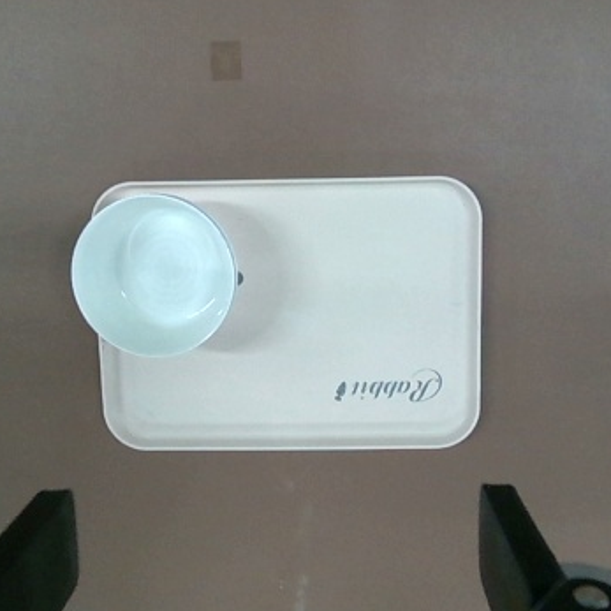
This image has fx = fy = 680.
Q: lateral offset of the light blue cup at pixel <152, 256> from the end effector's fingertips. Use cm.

12.4 cm to the left

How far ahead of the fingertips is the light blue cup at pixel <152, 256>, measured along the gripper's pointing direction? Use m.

about 0.369 m

